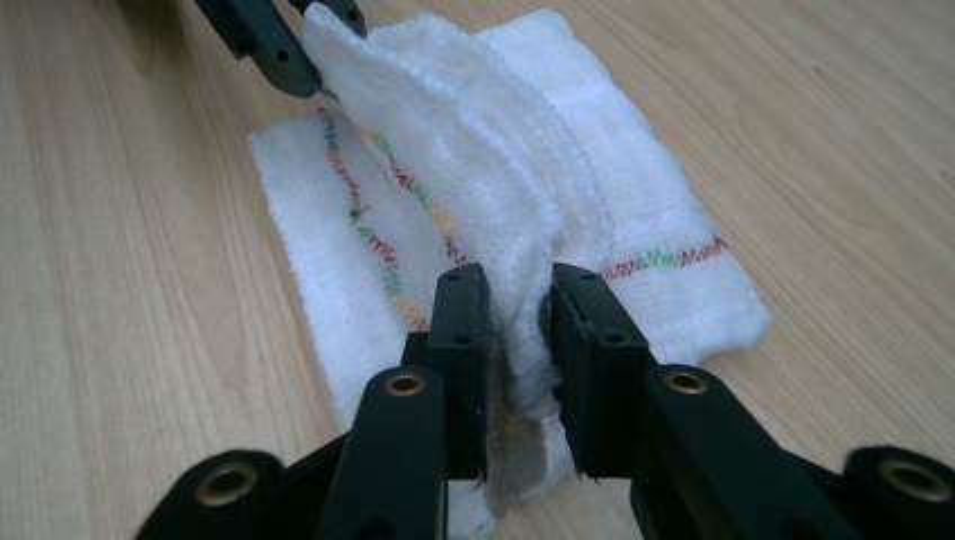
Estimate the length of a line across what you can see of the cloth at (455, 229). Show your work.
Actual size: about 12.7 cm
Edge pixels: (313, 332), (629, 104)
Size in pixels = sqrt((629 - 313)^2 + (332 - 104)^2) = 390 px
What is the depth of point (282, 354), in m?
0.144
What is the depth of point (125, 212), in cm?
16.3
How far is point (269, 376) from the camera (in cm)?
14.0
